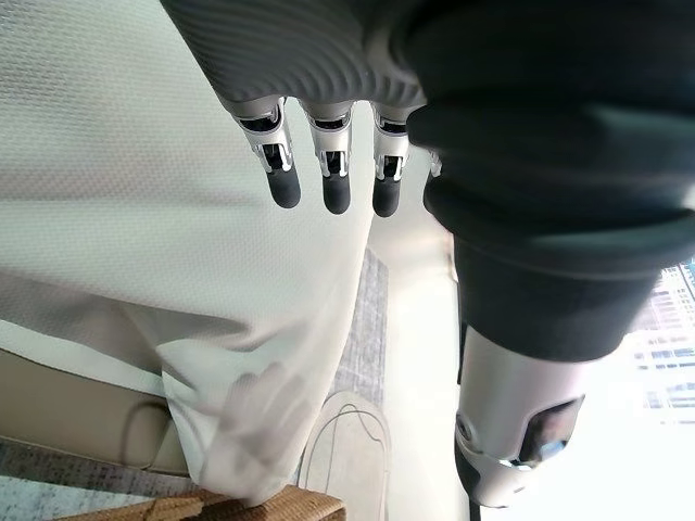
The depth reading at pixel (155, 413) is 28.7cm.
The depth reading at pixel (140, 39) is 15.1cm.
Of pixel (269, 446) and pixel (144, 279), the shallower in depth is pixel (144, 279).
